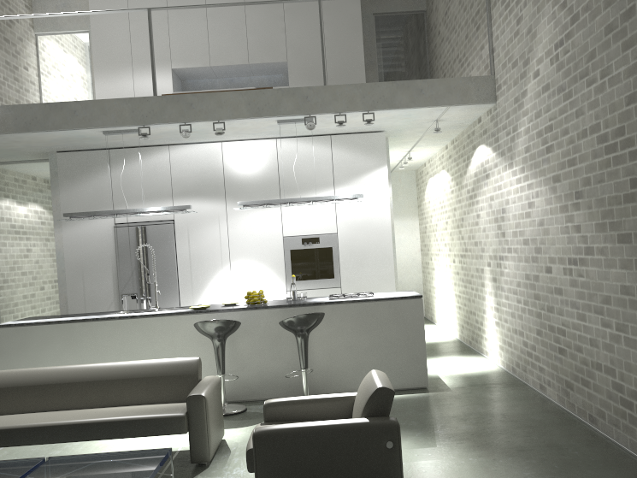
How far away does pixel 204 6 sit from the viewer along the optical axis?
27.3 feet

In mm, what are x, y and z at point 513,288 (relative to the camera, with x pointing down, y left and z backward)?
(530, -2084, -8029)

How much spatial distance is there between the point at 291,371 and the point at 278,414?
284 centimetres

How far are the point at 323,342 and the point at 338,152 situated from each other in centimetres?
292

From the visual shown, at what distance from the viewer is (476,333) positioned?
10.2 meters

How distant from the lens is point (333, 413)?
501 cm

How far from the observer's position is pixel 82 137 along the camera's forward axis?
8857 mm

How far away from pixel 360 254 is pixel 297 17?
434cm

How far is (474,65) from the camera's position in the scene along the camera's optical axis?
9.30 metres

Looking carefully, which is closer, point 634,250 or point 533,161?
point 634,250

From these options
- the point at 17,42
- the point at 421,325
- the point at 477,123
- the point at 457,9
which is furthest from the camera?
the point at 17,42

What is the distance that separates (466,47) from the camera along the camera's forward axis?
9.69 metres

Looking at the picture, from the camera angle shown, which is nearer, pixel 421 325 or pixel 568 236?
pixel 568 236

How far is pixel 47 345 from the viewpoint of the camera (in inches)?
310

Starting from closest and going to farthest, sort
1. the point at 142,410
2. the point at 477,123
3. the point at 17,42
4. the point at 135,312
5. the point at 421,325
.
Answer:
the point at 142,410
the point at 421,325
the point at 135,312
the point at 477,123
the point at 17,42

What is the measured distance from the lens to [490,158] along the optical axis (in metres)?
8.74

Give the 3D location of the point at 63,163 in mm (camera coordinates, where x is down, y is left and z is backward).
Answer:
(-954, 3238, -9794)

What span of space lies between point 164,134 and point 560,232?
15.9 feet

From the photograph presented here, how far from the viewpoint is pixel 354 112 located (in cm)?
832

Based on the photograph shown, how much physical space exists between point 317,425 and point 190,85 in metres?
9.45

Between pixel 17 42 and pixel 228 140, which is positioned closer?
pixel 228 140

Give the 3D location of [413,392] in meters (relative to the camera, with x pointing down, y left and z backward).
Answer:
(1.57, -0.98, -7.72)

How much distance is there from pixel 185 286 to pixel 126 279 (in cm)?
75
